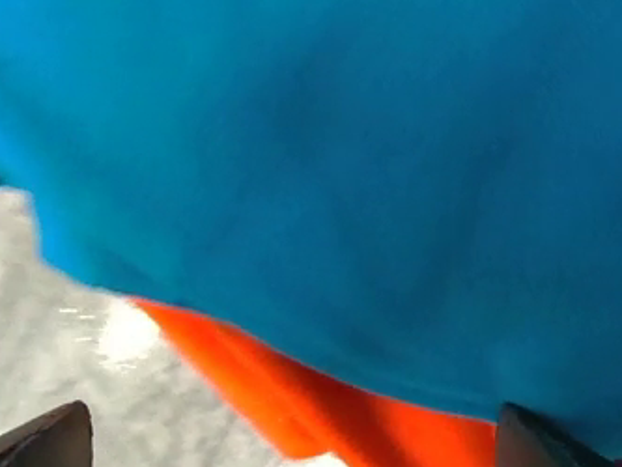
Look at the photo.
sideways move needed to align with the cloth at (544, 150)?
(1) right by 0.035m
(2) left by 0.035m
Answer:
(1) right by 0.035m
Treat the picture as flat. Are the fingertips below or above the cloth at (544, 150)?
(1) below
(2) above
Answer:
(1) below
